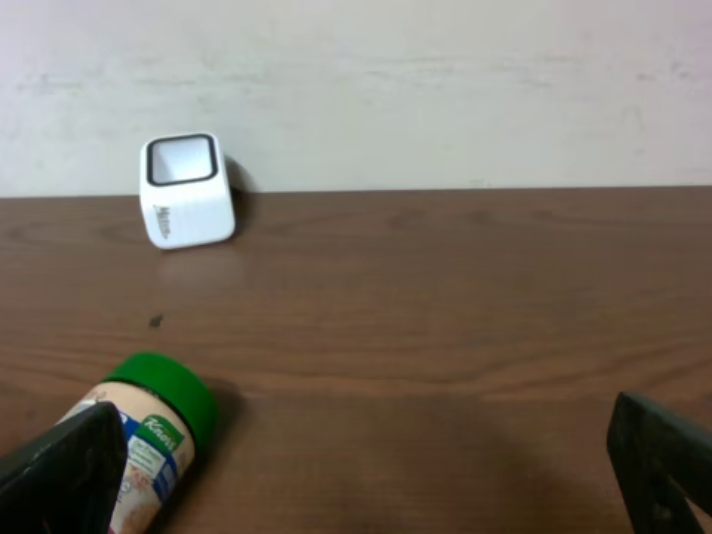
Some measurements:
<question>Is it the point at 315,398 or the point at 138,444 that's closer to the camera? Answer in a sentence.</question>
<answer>Between the point at 315,398 and the point at 138,444, the lens is nearest to the point at 138,444.</answer>
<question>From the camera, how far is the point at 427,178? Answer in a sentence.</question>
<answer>The range from the camera to the point at 427,178 is 58.9 centimetres.</answer>
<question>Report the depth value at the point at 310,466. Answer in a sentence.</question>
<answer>In this image, the depth of the point at 310,466 is roughly 27.3 centimetres.</answer>
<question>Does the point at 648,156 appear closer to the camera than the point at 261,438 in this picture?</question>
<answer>no</answer>
